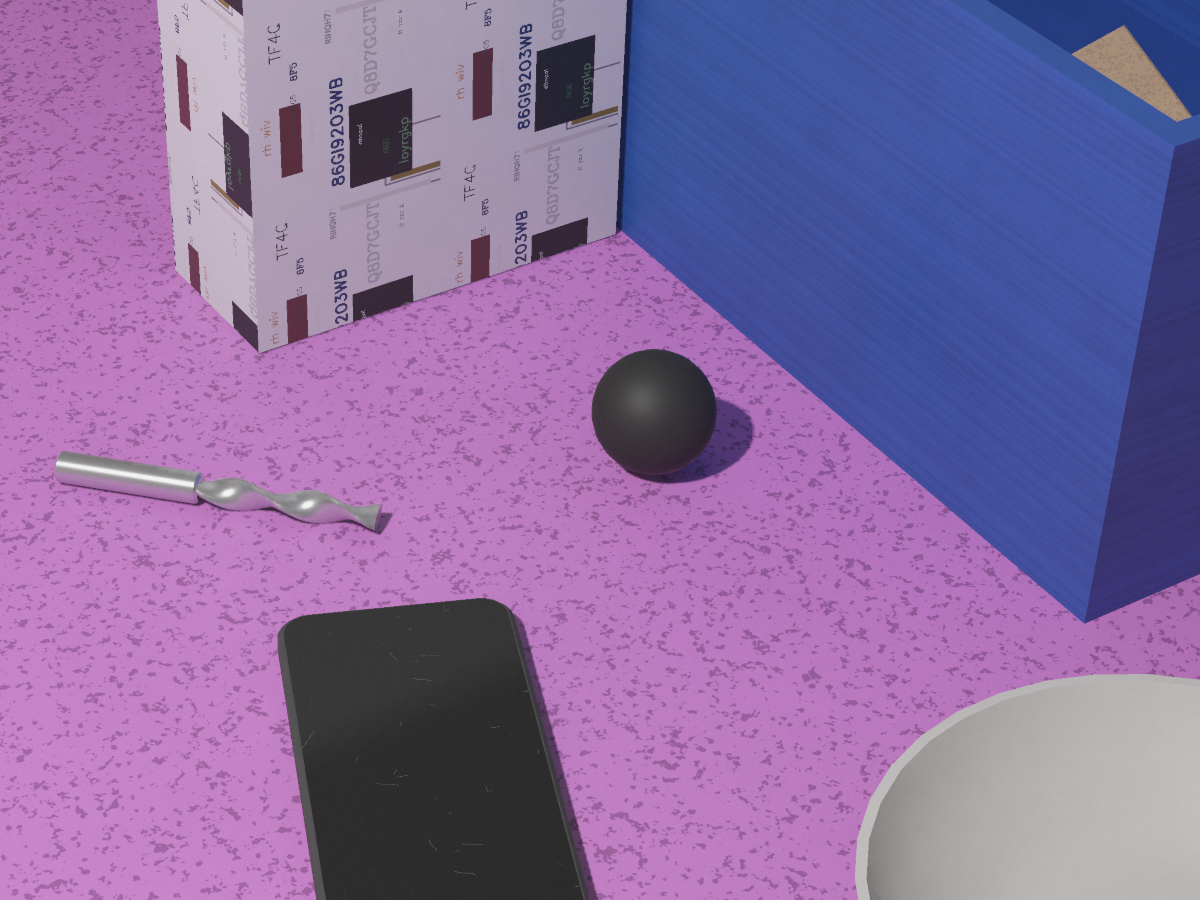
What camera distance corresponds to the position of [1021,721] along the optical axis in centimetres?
75.0

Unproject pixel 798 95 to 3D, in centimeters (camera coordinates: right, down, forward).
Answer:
(6.5, -11.6, 87.9)

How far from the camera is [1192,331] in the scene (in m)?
0.78

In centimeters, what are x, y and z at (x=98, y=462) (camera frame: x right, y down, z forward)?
(-16.1, 0.4, 86.3)

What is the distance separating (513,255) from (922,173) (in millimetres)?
196

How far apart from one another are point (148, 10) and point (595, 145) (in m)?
0.26

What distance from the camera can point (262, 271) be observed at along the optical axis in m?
0.91

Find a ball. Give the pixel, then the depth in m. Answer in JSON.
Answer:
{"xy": [654, 411], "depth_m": 0.858}

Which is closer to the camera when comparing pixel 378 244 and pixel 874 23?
pixel 874 23

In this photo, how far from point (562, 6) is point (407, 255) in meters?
0.10

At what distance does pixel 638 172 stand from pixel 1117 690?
31.1 centimetres

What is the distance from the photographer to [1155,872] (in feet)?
2.43

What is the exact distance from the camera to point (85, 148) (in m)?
1.04

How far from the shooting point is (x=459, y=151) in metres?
0.94

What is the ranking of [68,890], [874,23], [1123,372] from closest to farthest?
[68,890], [1123,372], [874,23]

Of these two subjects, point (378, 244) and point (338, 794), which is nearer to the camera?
point (338, 794)

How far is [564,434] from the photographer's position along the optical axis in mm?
902

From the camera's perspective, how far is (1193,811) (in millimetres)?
751
